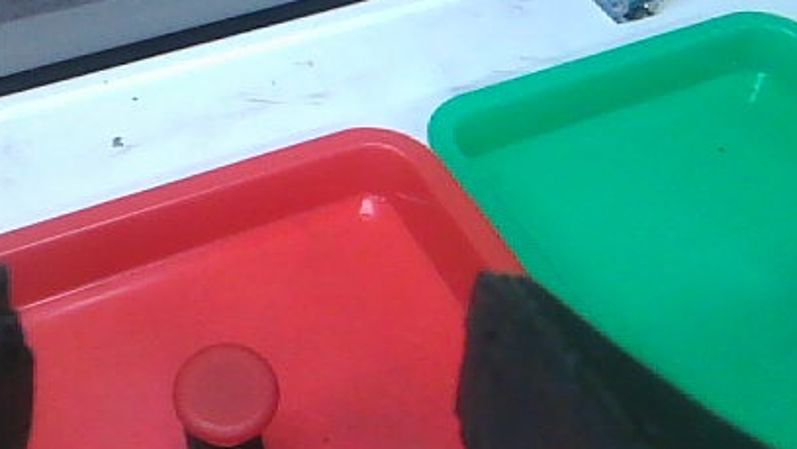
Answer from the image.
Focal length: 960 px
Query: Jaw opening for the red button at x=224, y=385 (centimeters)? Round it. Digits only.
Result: 4
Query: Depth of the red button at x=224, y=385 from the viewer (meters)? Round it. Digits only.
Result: 0.34
